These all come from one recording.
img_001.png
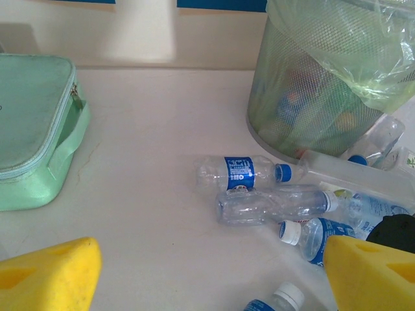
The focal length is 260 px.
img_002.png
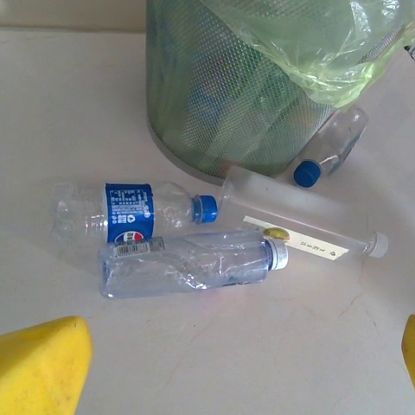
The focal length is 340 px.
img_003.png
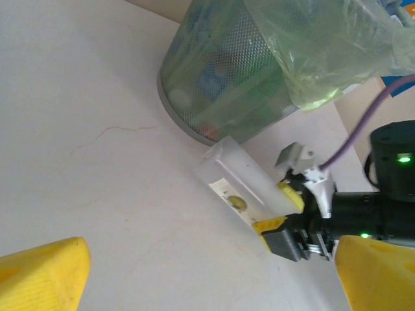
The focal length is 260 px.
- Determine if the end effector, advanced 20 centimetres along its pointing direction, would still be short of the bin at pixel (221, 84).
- Yes.
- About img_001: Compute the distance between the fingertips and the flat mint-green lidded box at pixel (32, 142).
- 33.8 centimetres.
